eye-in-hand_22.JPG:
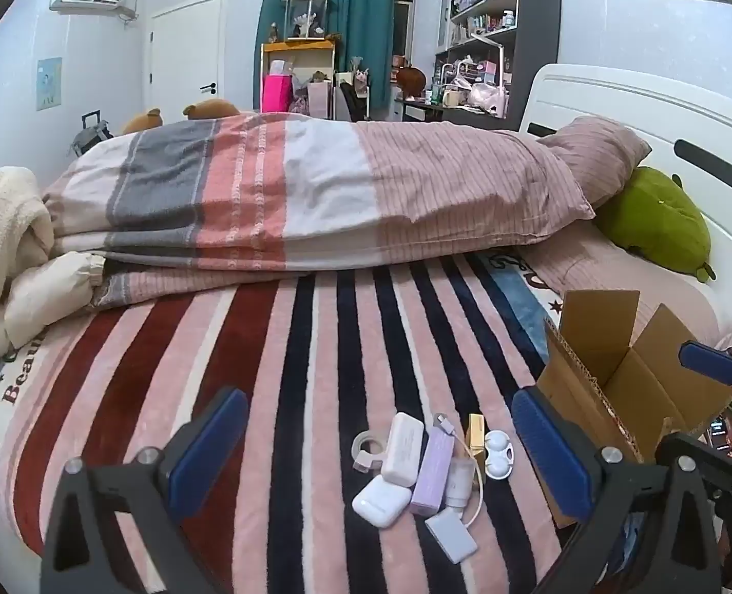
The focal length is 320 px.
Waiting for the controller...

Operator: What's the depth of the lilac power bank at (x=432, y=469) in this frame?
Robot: 251 mm
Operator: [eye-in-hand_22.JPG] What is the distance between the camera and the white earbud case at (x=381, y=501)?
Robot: 244 mm
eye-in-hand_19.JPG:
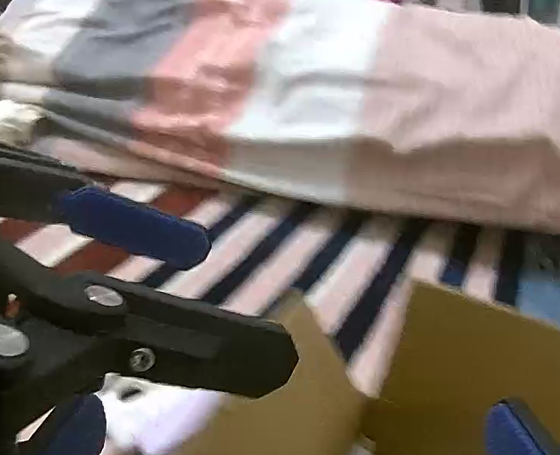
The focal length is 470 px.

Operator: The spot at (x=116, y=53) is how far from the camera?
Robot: 673 mm
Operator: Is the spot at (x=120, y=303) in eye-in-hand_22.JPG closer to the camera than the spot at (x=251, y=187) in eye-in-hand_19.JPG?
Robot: yes
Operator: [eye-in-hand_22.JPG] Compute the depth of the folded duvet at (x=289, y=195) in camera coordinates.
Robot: 521 mm
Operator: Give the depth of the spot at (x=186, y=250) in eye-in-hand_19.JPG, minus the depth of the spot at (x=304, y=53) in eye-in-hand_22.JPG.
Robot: -1871 mm
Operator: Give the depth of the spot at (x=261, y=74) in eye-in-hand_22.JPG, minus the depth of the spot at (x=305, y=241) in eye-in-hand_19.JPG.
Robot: 1516 mm
